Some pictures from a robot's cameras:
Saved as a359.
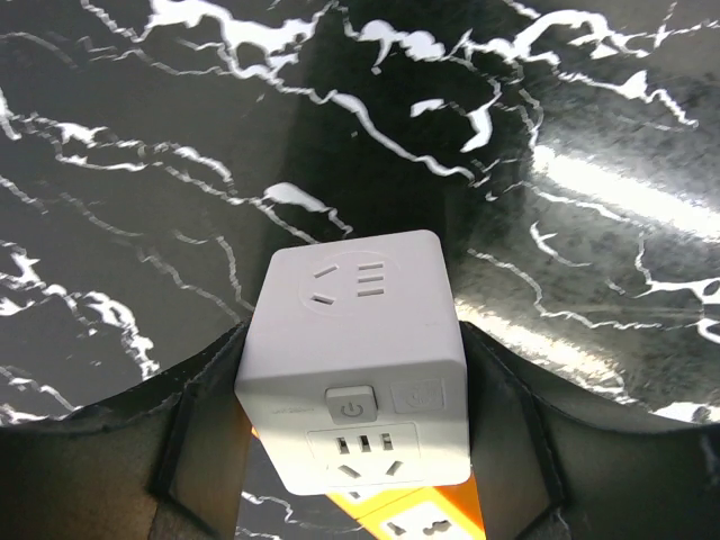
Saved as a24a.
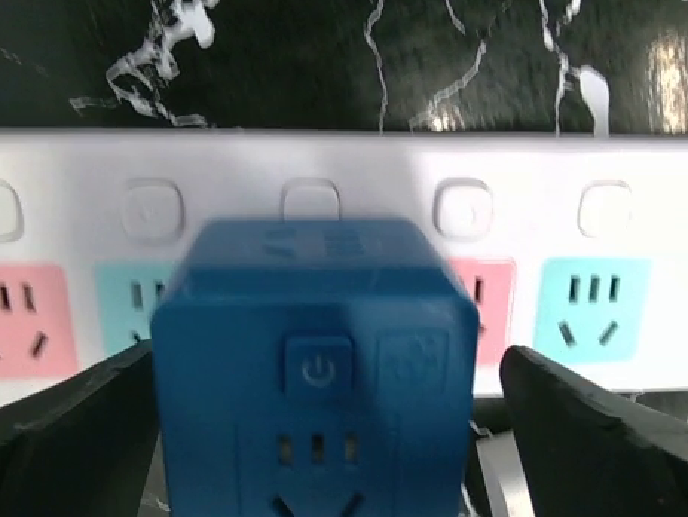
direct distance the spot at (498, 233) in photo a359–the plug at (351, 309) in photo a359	3.2 inches
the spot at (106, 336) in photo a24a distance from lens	6.4 inches
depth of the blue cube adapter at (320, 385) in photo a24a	4.1 inches
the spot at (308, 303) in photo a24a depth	4.0 inches
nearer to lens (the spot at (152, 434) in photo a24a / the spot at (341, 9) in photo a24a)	The spot at (152, 434) in photo a24a
